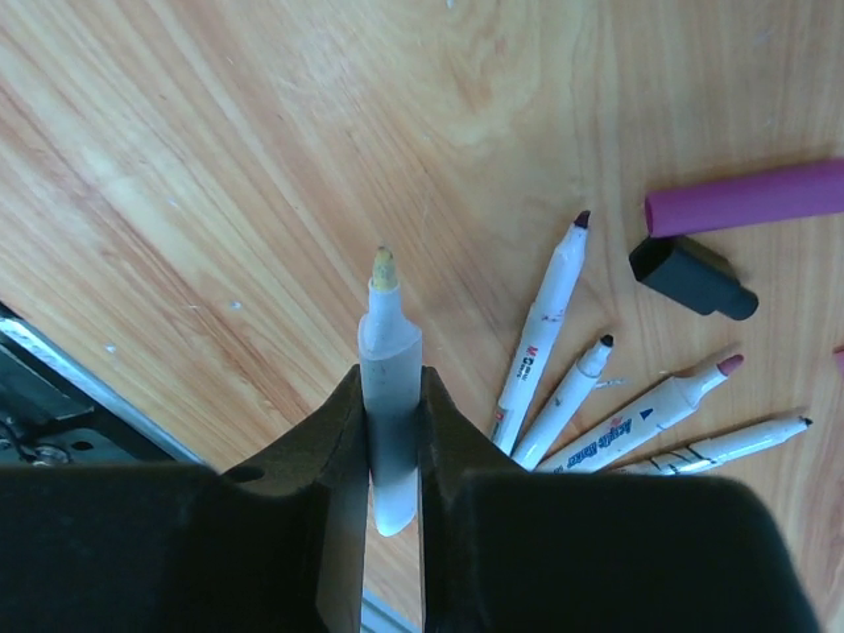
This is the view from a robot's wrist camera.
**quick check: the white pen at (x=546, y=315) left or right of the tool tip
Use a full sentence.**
For alignment with the white pen at (x=546, y=315), the direction of travel is right.

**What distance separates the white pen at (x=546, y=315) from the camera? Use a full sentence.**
The z-distance from the camera to the white pen at (x=546, y=315) is 5.6 inches.

